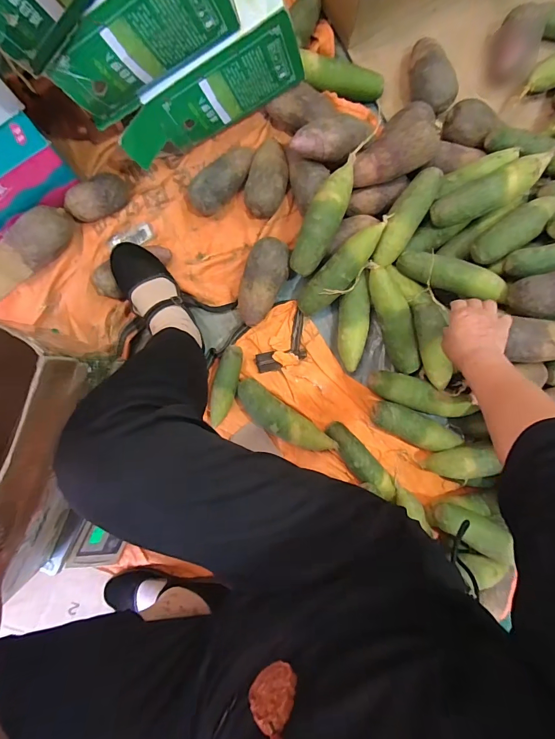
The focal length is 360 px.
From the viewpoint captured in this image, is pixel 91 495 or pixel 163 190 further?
pixel 163 190

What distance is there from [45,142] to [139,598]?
0.769 meters

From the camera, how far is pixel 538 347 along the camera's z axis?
55.8cm

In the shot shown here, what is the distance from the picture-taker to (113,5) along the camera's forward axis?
1.468 feet

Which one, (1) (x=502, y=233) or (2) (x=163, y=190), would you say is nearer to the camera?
(1) (x=502, y=233)

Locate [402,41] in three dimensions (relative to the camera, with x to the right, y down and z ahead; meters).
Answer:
(0.256, -0.672, 0.743)

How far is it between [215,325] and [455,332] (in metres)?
0.426

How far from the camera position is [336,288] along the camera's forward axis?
652 millimetres

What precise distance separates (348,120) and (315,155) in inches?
3.19

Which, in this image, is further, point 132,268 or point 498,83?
point 498,83

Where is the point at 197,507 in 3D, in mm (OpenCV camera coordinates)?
(-69, 119, 313)

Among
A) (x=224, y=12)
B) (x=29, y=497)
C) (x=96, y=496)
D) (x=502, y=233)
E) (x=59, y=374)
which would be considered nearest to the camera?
(x=96, y=496)

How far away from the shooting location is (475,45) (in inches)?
30.05

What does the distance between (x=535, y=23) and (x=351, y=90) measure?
36.1 centimetres

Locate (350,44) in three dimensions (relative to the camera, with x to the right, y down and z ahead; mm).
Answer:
(149, -659, 737)

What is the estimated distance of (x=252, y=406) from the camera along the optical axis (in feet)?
2.210

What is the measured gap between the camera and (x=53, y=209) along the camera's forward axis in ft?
2.069

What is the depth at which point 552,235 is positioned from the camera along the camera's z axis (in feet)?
2.018

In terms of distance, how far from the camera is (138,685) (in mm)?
400

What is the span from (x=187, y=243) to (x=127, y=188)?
15.7 centimetres

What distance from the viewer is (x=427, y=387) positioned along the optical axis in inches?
26.77

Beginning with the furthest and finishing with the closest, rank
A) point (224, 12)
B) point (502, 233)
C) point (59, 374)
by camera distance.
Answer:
1. point (502, 233)
2. point (224, 12)
3. point (59, 374)

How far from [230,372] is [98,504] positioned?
39.7cm
